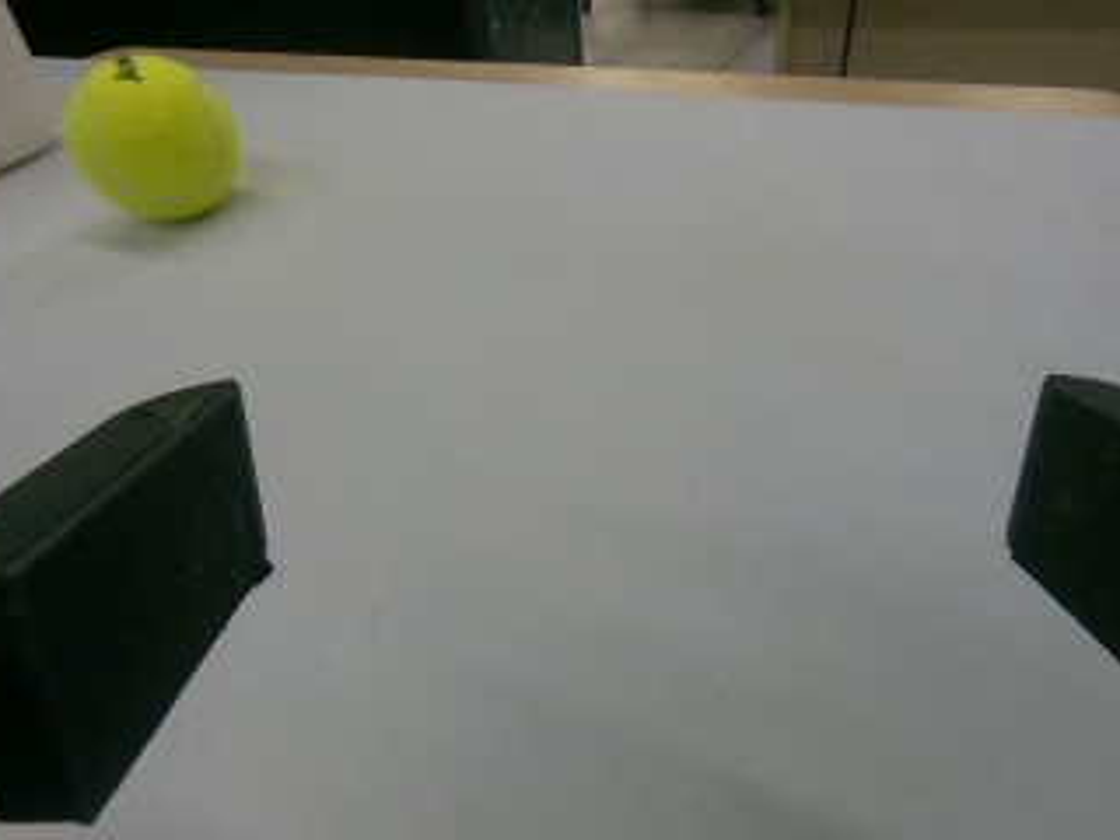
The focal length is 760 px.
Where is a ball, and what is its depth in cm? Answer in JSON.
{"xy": [148, 134], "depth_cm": 30.0}
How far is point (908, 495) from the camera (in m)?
0.182
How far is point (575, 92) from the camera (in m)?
0.426
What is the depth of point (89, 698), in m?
0.062
